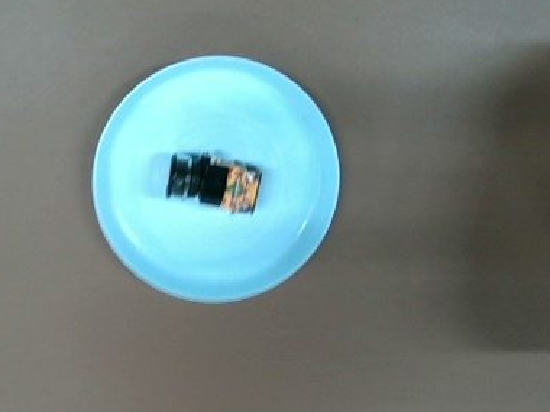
- the light blue plate at column 239, row 110, width
Give it in cm.
- 18.4 cm.
